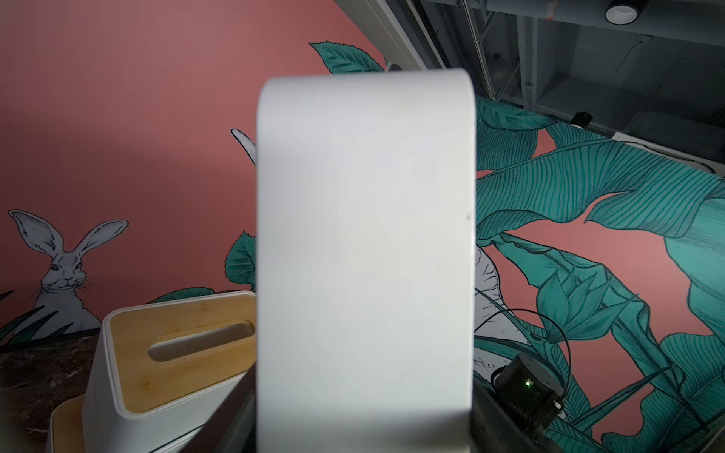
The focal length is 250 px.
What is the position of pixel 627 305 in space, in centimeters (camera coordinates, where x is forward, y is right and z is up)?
(52.5, 56.1, -16.6)

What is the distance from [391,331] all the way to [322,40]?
0.81m

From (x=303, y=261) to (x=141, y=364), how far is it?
0.29 m

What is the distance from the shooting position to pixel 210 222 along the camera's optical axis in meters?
0.73

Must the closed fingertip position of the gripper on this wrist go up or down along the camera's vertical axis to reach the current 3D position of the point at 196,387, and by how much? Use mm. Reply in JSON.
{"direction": "down", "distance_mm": 103}

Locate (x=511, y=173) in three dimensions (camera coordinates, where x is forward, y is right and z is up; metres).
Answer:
(0.656, 0.402, 0.113)

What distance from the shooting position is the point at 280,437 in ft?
0.22

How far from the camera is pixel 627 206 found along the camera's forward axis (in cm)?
53.0

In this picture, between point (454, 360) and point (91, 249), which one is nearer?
point (454, 360)

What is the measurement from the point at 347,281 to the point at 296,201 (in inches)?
0.89

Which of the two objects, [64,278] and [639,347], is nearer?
[639,347]

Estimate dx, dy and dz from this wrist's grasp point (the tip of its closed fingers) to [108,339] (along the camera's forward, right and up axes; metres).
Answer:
(0.151, -0.240, -0.059)

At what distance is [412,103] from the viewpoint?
61 millimetres

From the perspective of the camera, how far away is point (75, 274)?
56.6 cm

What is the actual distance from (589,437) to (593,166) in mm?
553

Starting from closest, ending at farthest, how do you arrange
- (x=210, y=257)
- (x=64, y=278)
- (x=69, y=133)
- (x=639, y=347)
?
(x=69, y=133) → (x=639, y=347) → (x=64, y=278) → (x=210, y=257)

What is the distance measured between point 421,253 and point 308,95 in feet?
0.15

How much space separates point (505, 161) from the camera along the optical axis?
2.182 ft

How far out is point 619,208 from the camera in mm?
537

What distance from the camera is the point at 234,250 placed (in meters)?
0.83

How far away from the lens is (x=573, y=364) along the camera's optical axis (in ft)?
1.87

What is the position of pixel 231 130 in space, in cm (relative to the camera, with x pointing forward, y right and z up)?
(65.1, -32.0, 21.5)

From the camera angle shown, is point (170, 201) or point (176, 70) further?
point (170, 201)

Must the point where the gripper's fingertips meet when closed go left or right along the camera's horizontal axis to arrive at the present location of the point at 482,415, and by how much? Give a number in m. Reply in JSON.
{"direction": "right", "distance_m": 0.032}

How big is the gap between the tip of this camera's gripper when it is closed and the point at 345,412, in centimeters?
2.9

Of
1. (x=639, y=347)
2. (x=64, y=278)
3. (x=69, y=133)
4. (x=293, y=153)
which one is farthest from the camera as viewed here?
(x=64, y=278)

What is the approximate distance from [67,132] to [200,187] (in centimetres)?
24.7
